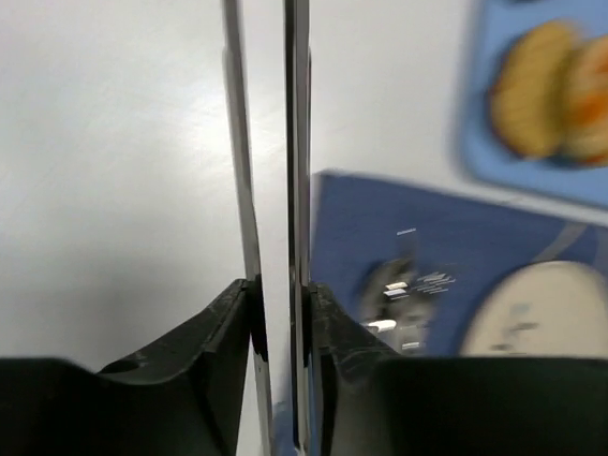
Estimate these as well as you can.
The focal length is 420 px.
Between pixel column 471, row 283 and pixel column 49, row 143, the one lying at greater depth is pixel column 471, row 283.
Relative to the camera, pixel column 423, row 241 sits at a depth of 0.349 m.
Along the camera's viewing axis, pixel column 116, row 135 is 0.259 m out.
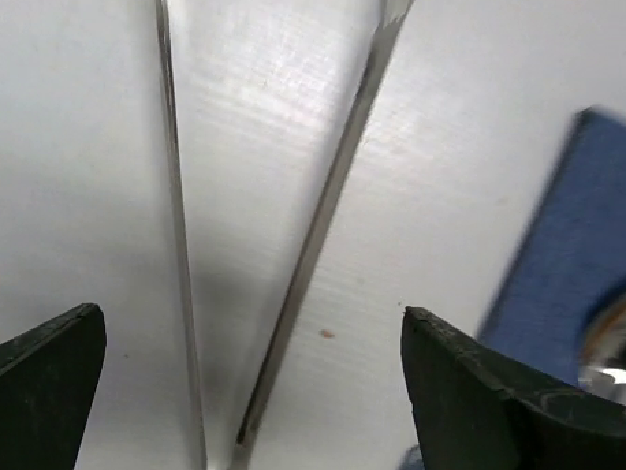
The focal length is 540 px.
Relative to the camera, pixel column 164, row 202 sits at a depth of 0.226 m.
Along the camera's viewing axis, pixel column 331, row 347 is 0.249 m out.
